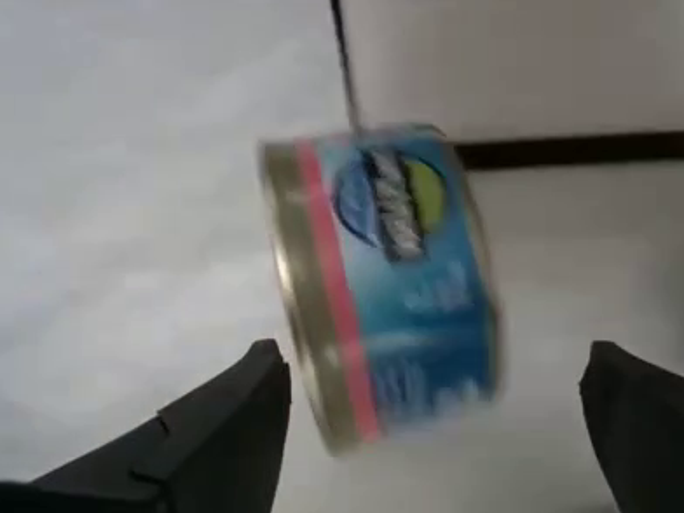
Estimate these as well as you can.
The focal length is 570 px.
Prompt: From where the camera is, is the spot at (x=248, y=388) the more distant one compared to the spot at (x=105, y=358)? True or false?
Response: False

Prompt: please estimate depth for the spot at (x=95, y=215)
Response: 8.7 in

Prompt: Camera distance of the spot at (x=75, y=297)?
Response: 8.6 in

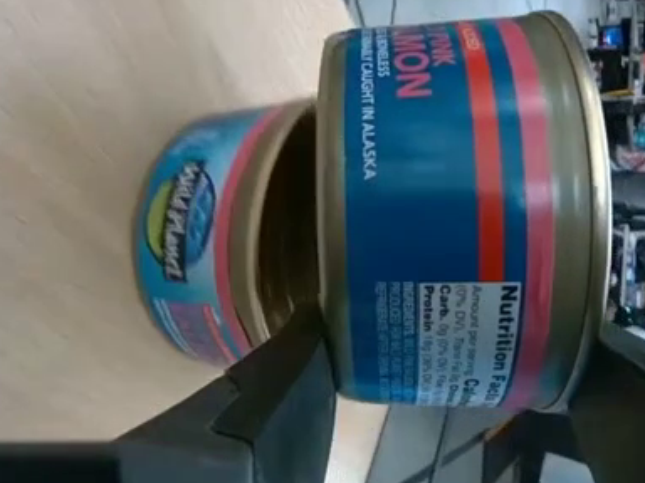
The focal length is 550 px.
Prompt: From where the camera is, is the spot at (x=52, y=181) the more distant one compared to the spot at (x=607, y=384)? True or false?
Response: True

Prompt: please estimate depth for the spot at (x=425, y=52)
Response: 3.6 in

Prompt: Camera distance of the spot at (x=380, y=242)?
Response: 3.3 in

